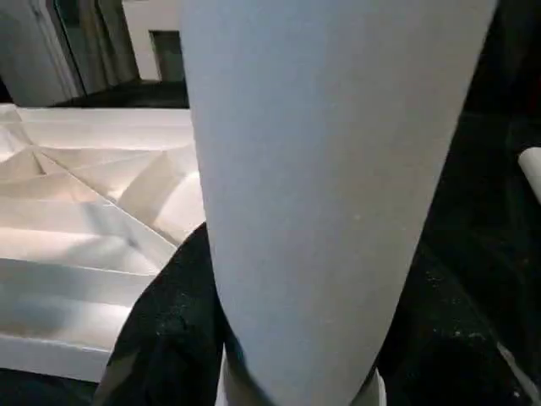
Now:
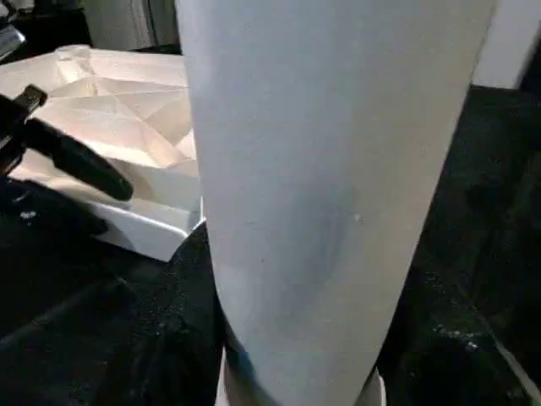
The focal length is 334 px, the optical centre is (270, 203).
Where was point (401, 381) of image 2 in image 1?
on the gripper
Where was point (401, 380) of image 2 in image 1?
on the gripper
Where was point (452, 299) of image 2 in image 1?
on the gripper
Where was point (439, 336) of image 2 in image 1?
on the gripper
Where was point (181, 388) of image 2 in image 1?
on the gripper
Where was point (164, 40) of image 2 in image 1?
[92, 82]
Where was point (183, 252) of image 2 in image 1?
on the gripper
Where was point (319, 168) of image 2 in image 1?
out of view
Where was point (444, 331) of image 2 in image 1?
on the gripper
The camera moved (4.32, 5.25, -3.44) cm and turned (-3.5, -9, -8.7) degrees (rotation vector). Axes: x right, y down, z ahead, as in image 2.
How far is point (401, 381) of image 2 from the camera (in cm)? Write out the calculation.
In image 1: it moves with the camera, so can't triangulate
Depth ≈ 7.1 cm
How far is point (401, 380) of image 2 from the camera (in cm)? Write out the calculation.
In image 1: it moves with the camera, so can't triangulate
Depth ≈ 7.1 cm
